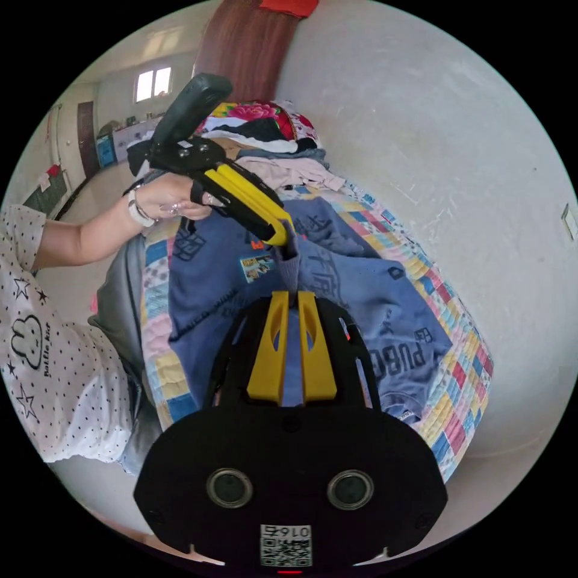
Q1. what's the gap in depth from the surface at (267, 357) to the surface at (417, 325)
No need to be exact. Reply in plain English.
A1. Measured from the camera, the surface at (417, 325) sits behind the surface at (267, 357) by 261 millimetres.

Q2. what's the gap in depth from the surface at (236, 432) to the surface at (309, 149)
No need to be exact. Reply in plain English.
A2. Measured from the camera, the surface at (309, 149) sits behind the surface at (236, 432) by 619 millimetres.

Q3. what's the gap in depth from the surface at (177, 309) to the surface at (285, 149)
No need to be exact. Reply in plain English.
A3. Measured from the camera, the surface at (285, 149) sits behind the surface at (177, 309) by 353 millimetres.

Q4. Estimate how far the surface at (267, 357) lies from the surface at (309, 149) in the physical scene. No need to be exact. Reply in plain English.
A4. The vector from the surface at (309, 149) to the surface at (267, 357) has a length of 949 millimetres.

Q5. Taking 200 millimetres as the threshold, is the surface at (203, 297) beyond it from the camera? True or false?
A5. True

